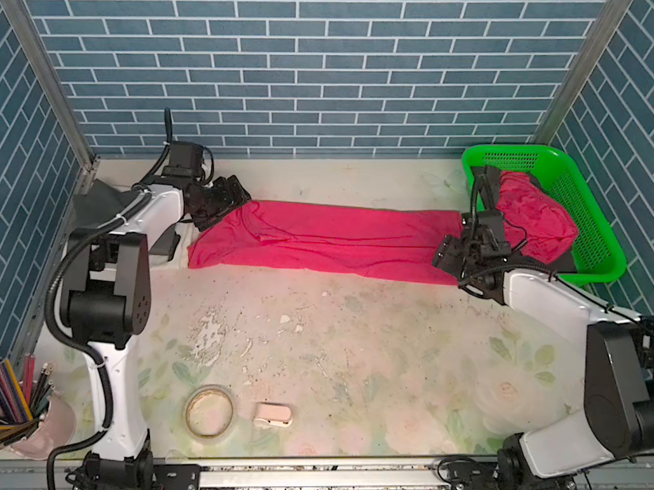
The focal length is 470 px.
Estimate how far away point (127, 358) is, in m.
0.59
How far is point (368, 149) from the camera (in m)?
1.27
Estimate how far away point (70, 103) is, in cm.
112.3
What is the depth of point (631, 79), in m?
0.92
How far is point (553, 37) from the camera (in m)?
1.01
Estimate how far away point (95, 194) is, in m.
1.06
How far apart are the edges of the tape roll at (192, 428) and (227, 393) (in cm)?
8.1
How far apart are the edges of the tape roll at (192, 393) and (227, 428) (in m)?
0.09
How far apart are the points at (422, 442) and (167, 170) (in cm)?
65.0
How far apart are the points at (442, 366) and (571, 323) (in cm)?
39.4
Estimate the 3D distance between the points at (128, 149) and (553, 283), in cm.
105.3
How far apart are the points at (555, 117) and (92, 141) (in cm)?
117.7
